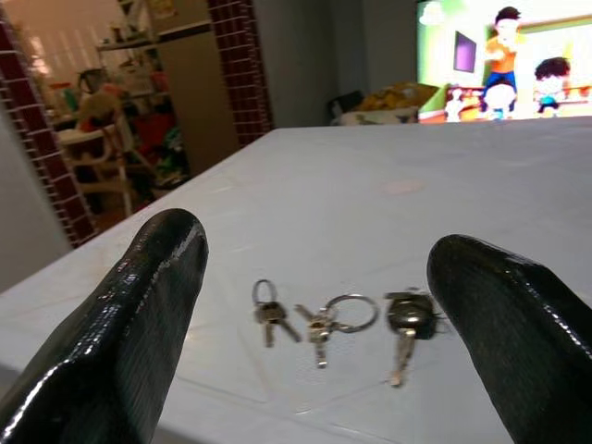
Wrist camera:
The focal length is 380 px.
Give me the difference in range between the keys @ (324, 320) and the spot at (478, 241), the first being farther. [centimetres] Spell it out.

twenty-one centimetres

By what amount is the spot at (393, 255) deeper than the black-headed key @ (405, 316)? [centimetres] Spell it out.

nine centimetres

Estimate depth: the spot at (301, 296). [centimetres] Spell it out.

thirty-four centimetres

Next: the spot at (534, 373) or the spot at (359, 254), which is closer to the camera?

the spot at (534, 373)

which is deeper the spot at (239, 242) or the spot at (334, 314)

the spot at (239, 242)

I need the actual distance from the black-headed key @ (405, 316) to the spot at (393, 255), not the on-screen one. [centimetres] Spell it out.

ten centimetres

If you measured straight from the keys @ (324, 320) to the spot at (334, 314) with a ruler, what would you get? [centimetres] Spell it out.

one centimetre

